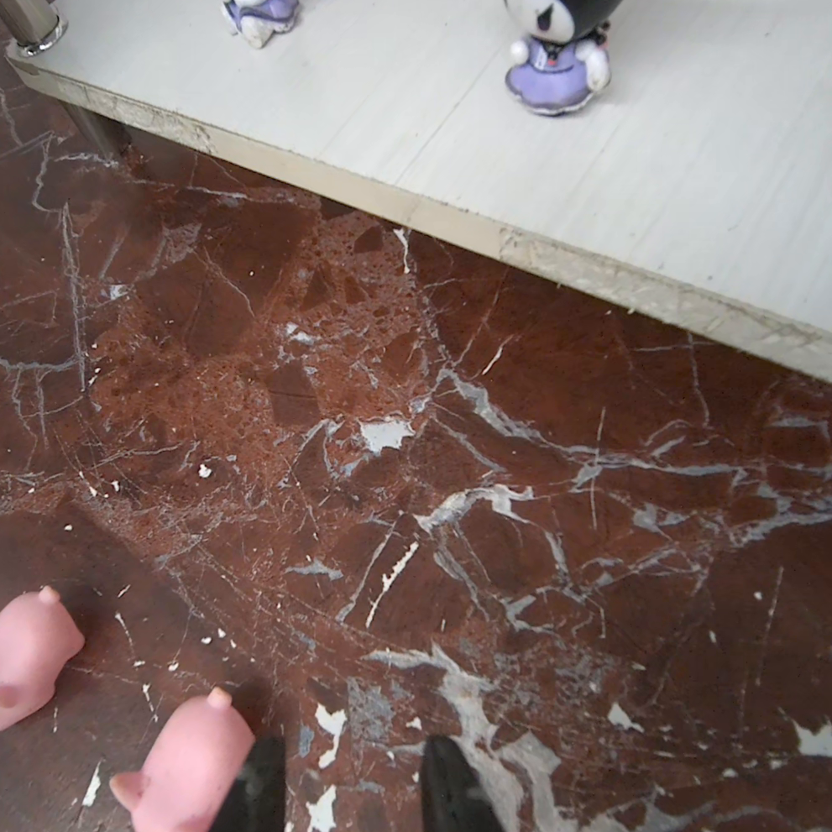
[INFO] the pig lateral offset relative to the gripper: Left 46 mm.
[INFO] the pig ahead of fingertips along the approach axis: 47 mm.
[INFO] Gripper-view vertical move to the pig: Down.
